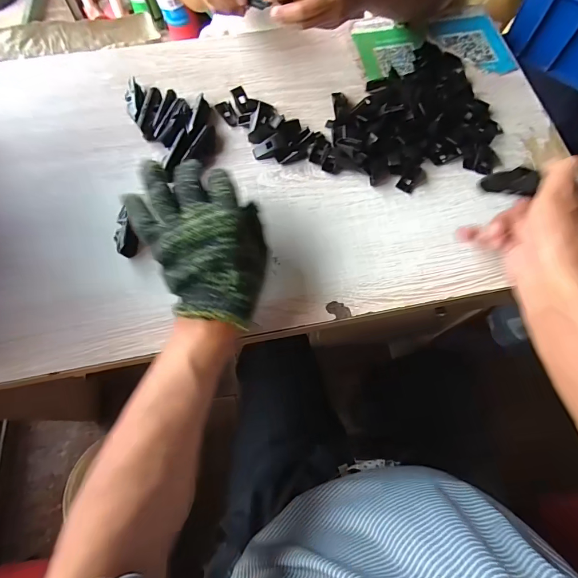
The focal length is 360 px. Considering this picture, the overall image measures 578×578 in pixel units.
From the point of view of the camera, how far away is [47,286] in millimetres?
455

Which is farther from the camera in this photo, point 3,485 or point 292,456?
point 3,485

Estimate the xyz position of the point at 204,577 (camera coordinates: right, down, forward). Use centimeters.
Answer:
(-10.6, 36.2, 45.2)

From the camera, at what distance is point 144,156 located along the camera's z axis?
0.458 meters

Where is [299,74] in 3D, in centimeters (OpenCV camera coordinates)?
(1.4, -30.3, 50.9)

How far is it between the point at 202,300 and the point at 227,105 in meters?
0.303

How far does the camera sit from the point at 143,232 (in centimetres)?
34.3

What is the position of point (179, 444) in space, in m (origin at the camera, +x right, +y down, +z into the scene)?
(-0.091, 0.129, 0.298)

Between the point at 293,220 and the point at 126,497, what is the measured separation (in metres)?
0.312

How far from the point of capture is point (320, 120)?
0.479m

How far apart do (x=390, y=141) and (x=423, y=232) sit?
123 mm

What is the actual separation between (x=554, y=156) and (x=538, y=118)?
0.061 m

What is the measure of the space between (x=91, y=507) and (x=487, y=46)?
72.8 centimetres

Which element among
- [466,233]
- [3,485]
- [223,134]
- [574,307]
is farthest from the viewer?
[3,485]

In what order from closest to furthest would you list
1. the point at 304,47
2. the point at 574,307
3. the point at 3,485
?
the point at 574,307
the point at 304,47
the point at 3,485

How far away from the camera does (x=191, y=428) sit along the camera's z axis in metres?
0.305

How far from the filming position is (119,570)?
247 mm

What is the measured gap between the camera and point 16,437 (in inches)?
39.28

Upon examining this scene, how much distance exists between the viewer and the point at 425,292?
0.394m

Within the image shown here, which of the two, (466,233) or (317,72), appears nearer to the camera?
(466,233)

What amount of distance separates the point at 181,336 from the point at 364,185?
0.284 metres

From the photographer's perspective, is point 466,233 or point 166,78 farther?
point 166,78

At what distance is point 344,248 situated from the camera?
1.373 feet
